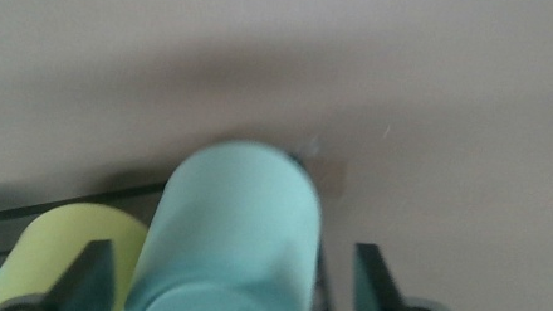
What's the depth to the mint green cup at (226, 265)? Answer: 15.1 cm.
